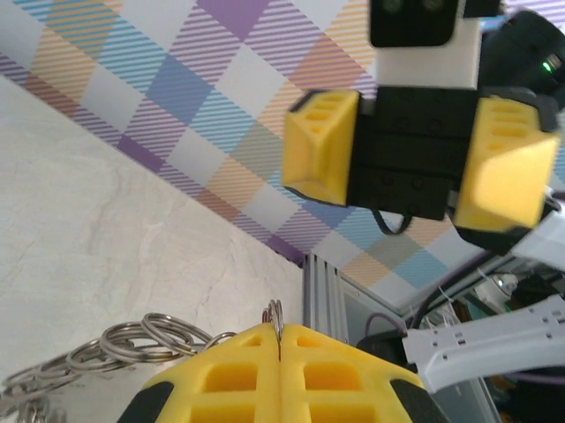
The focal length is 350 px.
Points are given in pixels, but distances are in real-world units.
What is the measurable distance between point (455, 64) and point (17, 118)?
0.56 m

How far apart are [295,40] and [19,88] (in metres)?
0.43

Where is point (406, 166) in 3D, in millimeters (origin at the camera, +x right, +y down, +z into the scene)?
(69, -25, 185)

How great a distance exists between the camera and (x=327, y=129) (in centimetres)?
13.5

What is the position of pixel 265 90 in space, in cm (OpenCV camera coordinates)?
(-2.0, -20.4, 57.6)

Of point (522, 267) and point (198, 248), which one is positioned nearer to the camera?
point (198, 248)

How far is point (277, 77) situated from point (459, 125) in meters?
0.44

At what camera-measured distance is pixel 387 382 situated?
0.06 m

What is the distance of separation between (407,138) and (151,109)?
0.53 meters

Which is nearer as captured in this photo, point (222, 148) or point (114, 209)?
point (114, 209)

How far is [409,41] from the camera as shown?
0.17 m

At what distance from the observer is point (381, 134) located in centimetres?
18.8

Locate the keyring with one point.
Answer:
[141,339]

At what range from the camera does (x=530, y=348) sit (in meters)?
0.37

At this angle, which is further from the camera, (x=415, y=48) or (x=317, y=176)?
(x=415, y=48)

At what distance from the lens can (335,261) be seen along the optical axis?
0.77 meters

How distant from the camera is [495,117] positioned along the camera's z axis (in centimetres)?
13.2

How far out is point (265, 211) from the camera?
2.320 feet
